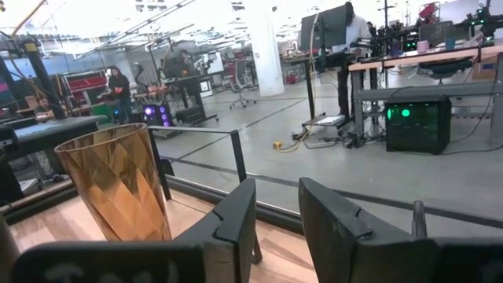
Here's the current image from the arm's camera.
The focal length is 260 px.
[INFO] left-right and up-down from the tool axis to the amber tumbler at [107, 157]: 153 mm left; 46 mm down
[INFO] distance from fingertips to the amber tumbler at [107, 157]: 208 mm
